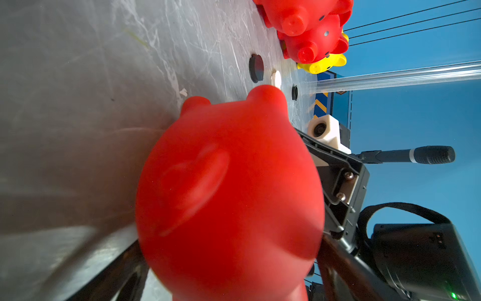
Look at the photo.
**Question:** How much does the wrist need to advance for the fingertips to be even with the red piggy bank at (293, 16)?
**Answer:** About 181 millimeters along the axis.

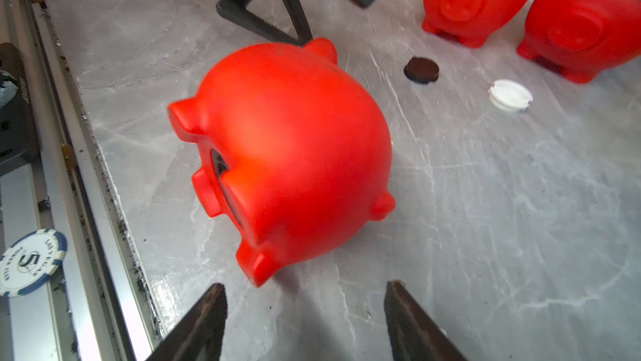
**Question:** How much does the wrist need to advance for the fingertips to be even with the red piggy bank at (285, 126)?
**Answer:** About 23 millimeters along the axis.

